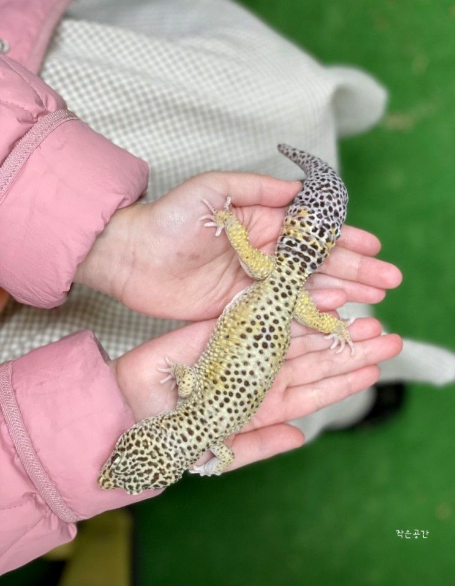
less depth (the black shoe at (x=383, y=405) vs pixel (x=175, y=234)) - Pixel (x=175, y=234).
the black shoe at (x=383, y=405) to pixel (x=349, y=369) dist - 256 mm.
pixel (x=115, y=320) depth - 787 mm.
